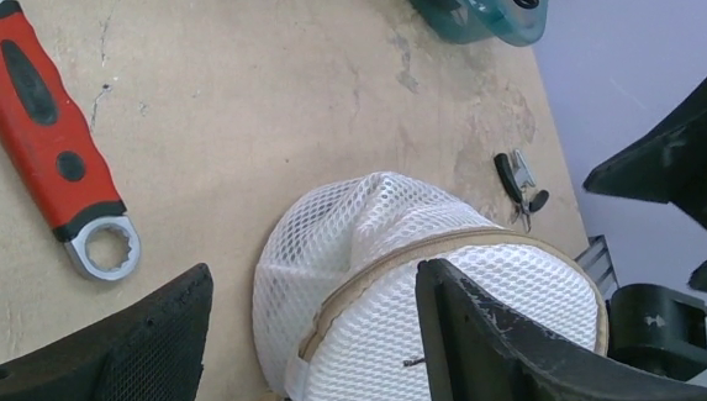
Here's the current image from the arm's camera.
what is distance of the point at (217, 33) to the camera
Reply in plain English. The distance between the lens and the point at (217, 33) is 333 mm.
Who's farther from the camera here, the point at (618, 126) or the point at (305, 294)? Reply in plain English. Comparing the point at (618, 126) with the point at (305, 294), the object at greater depth is the point at (618, 126).
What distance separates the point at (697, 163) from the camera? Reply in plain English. Looking through the camera, the point at (697, 163) is about 300 mm away.
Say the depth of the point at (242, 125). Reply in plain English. Measured from the camera, the point at (242, 125) is 334 mm away.
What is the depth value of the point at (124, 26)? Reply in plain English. The depth of the point at (124, 26) is 285 mm.
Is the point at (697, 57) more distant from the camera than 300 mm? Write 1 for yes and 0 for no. 1
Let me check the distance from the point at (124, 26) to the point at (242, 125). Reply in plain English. The point at (242, 125) lies at a distance from the point at (124, 26) of about 88 mm.
